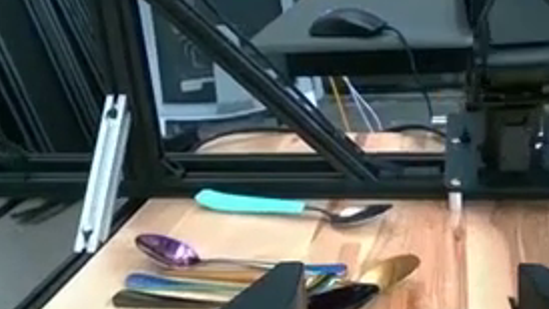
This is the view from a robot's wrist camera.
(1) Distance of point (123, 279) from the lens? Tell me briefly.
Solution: Depth: 525 mm.
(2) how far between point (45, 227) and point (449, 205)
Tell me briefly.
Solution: 2257 mm
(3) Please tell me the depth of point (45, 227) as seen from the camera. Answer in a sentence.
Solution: It's about 2578 mm away.
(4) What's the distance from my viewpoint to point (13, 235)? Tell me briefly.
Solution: Estimated at 2537 mm.
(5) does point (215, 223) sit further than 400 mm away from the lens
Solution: yes
